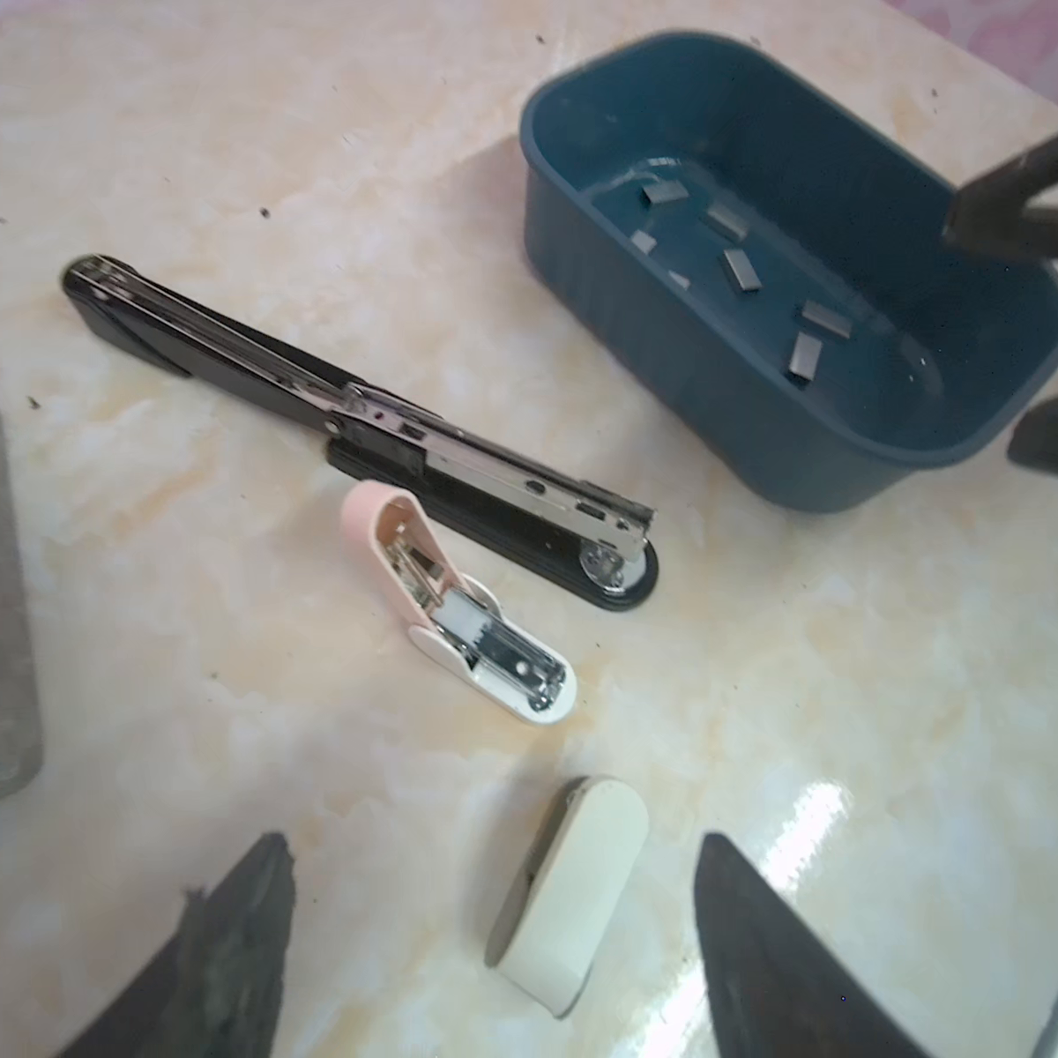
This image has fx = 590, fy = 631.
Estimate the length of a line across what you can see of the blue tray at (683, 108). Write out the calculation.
Real size ≈ 16.8 cm
Edge pixels: (658, 396), (877, 133)
Size in pixels = √((877 - 658)² + (396 - 133)²) = 342 px
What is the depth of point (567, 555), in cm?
24.8
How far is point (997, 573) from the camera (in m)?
0.274
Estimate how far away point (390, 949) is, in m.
0.195
